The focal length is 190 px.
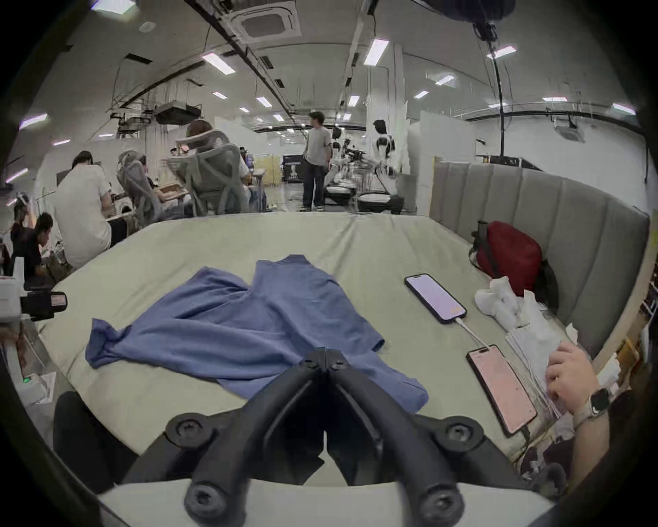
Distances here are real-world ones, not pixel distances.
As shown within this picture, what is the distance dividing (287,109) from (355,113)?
8.657 ft

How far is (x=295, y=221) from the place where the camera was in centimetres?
91.0

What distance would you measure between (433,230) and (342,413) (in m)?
0.93

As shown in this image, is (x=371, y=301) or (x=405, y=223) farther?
(x=405, y=223)

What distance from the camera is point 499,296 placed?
0.33 metres

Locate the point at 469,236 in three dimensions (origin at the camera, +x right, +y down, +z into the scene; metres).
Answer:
(0.610, -0.120, 0.700)

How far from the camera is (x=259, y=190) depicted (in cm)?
147.2

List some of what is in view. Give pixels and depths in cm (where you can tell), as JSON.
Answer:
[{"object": "red bag", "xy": [510, 253]}, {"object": "flat shirt", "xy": [249, 320], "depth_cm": 31.4}]

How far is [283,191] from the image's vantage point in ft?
17.82

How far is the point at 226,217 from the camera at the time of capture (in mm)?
1031

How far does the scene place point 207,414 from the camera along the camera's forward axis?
6.53 inches

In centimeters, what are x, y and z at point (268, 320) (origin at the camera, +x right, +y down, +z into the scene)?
(-10.5, 9.9, 31.8)

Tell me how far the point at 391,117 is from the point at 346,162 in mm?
3002

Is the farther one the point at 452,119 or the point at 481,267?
the point at 452,119

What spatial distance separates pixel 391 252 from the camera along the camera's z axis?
59.7cm

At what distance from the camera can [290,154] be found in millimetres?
6754

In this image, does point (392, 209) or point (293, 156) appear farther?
point (293, 156)

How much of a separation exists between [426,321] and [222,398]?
0.36 metres
